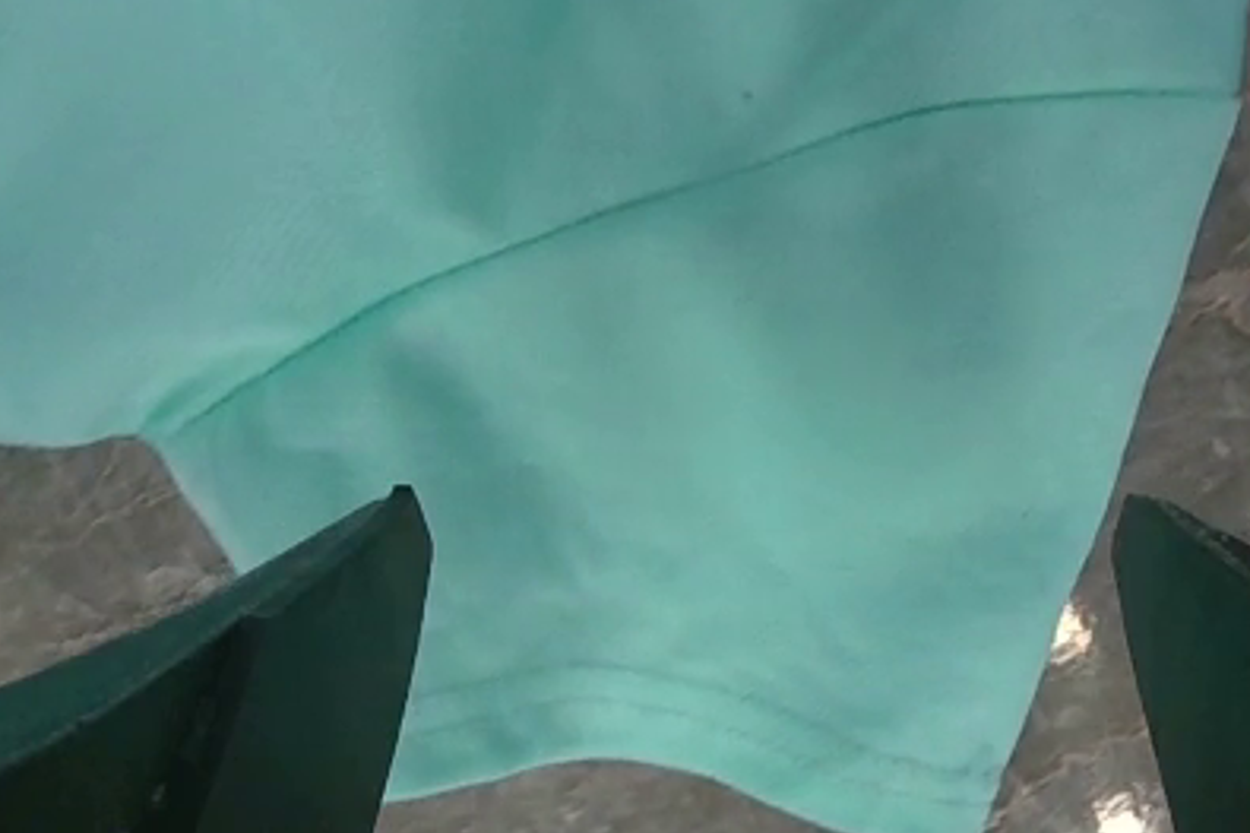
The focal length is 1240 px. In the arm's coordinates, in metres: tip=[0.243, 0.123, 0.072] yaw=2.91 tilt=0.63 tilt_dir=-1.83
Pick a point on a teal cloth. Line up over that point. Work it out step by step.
Teal cloth: pixel (606, 68)
Spot straight below the gripper: (764, 391)
Gap right in the picture ≈ -0.025 m
Gap up in the picture ≈ 0.054 m
Picture right, in the arm's axes = (cos(yaw), sin(yaw)) = (cos(2.91), sin(2.91)) = (-0.973, 0.230)
Picture up, in the arm's axes = (-sin(yaw), cos(yaw)) = (-0.230, -0.973)
Move = gap right × picture right + gap up × picture up = -0.025 × (-0.973, 0.230) + 0.054 × (-0.230, -0.973) = (0.012, -0.058) m
Target = tip + move = (0.243, 0.123) + (0.012, -0.058) = (0.255, 0.065) m
Distance to move = √(0.012² + (-0.058)²) = 0.059 m
Lined up already (within 0.02 m)? 0.059 ≥ 0.02, so no
